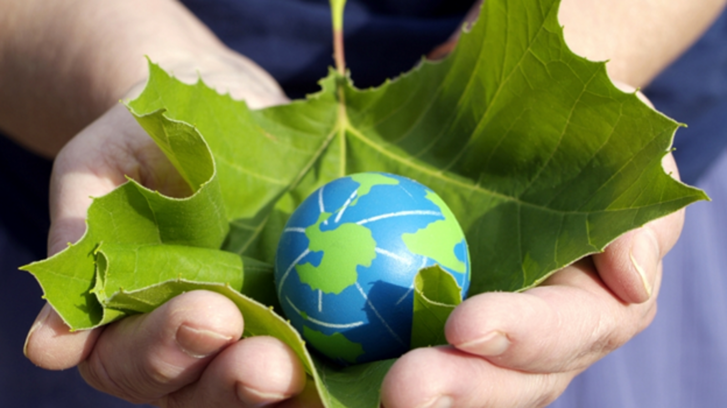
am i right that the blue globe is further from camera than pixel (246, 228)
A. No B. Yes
A
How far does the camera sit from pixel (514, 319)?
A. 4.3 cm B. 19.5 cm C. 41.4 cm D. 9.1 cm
B
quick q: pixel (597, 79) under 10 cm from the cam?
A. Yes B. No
B
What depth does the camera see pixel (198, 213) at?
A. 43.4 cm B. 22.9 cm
B
